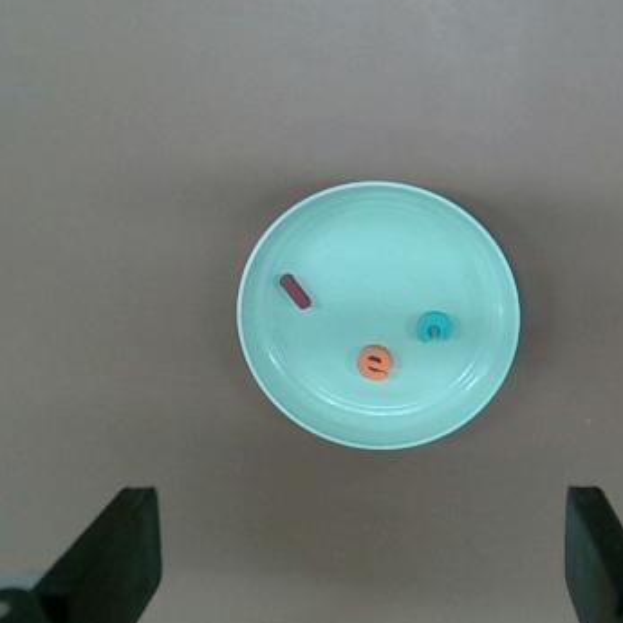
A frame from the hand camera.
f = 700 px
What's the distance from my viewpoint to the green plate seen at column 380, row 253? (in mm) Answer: about 501 mm
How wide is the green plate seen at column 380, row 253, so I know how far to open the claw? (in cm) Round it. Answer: about 20 cm
